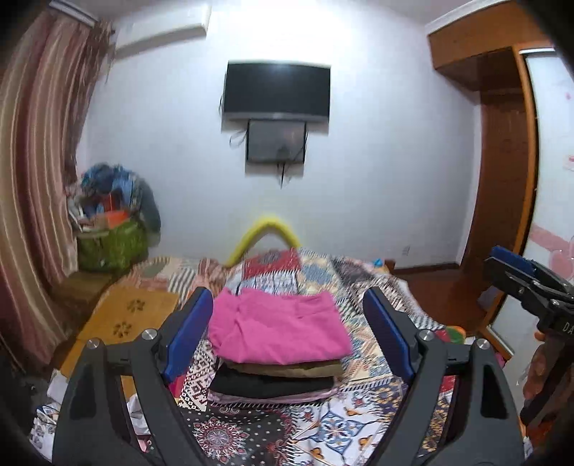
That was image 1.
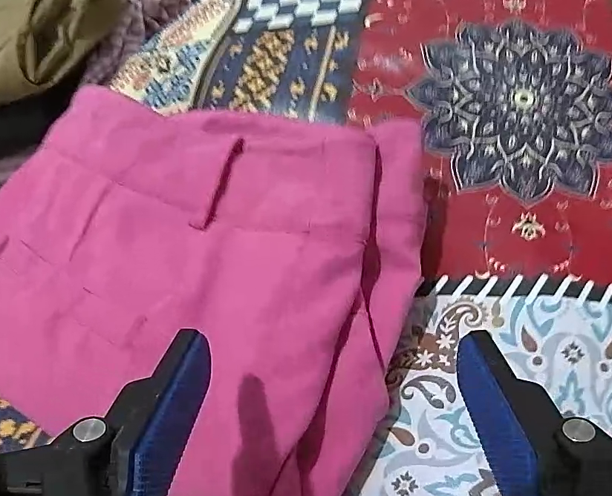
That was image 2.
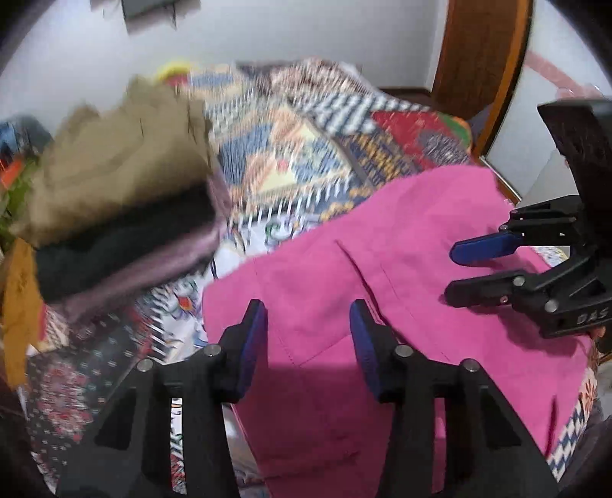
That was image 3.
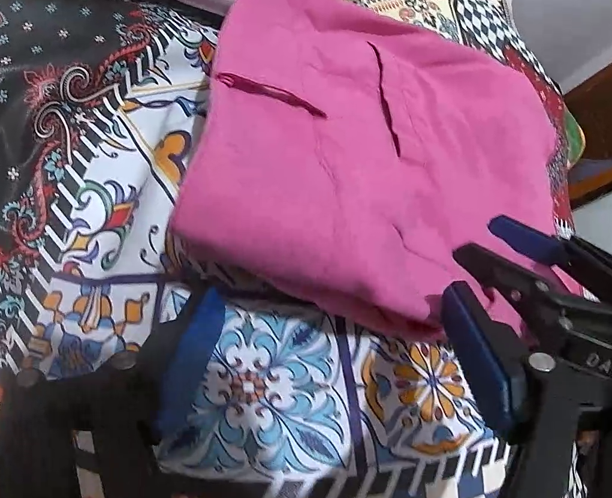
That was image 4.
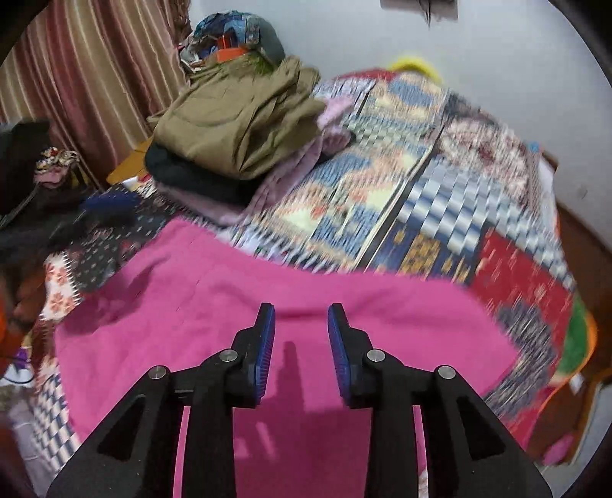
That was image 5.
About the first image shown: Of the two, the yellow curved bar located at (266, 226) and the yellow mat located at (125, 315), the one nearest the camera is the yellow mat.
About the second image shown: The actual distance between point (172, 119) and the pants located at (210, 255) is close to 0.1 m.
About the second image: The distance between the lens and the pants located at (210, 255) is 0.2 m.
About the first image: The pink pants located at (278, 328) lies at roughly 0.4 m from the camera.
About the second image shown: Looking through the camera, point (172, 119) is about 0.2 m away.
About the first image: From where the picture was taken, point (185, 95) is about 1.3 m away.
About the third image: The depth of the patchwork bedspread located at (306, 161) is 0.2 m.
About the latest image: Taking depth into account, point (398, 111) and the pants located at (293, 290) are 0.4 m apart.
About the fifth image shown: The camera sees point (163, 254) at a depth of 0.2 m.
